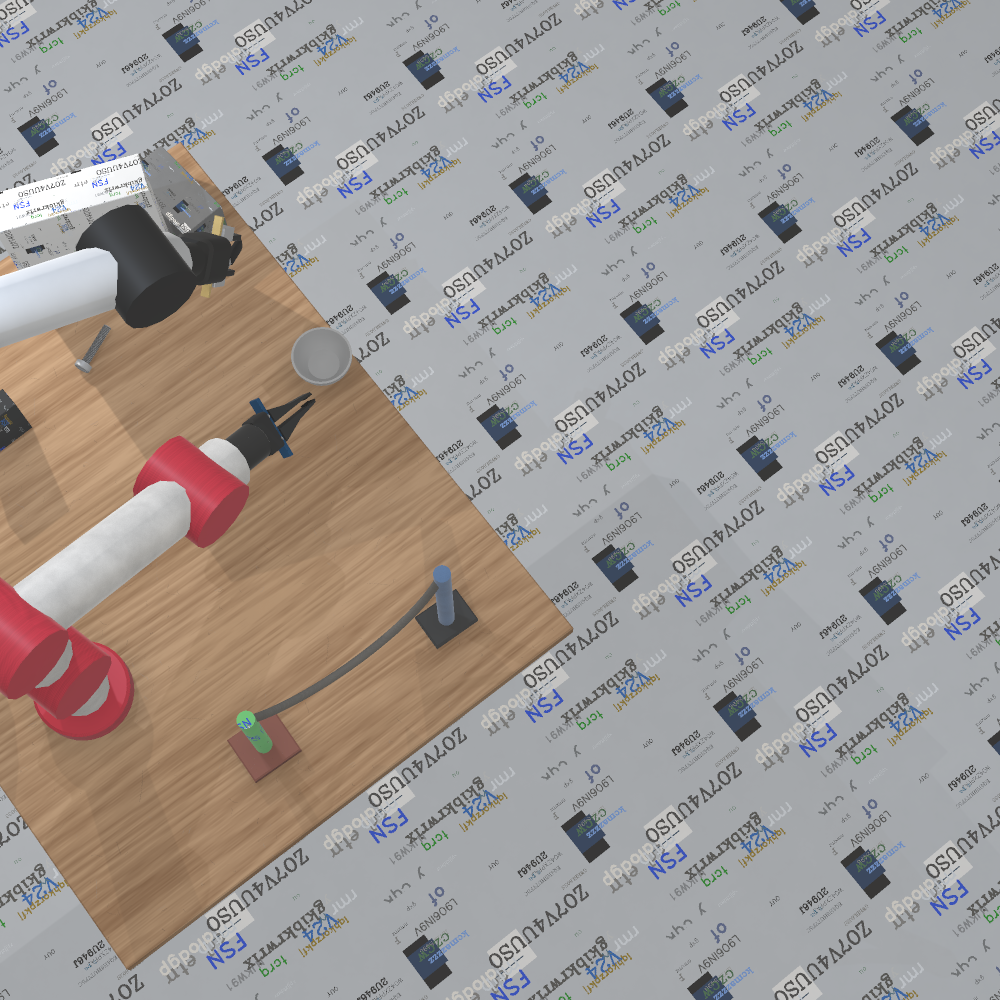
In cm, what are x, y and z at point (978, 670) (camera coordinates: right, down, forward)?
(89.3, 31.8, 330.6)

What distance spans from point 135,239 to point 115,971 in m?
1.640

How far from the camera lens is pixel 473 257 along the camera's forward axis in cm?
355.4

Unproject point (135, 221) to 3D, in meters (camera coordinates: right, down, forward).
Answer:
(-0.409, -0.312, 1.987)

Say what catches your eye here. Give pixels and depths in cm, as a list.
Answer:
- bowl (321, 356): 248.6 cm
- box (180, 195): 248.3 cm

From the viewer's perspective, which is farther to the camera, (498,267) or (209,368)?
(498,267)

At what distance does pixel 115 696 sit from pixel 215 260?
0.590 metres

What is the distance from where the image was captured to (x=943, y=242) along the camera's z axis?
11.709 feet

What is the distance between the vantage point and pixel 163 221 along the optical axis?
2.440m

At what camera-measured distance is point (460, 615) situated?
2364 millimetres

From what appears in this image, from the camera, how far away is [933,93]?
144.52 inches

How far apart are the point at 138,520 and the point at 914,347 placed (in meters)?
1.906

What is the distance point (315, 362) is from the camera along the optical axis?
248.3 cm

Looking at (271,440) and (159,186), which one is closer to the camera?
(271,440)

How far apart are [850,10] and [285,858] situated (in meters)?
2.089

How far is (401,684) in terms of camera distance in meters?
2.350

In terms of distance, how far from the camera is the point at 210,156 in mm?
3619
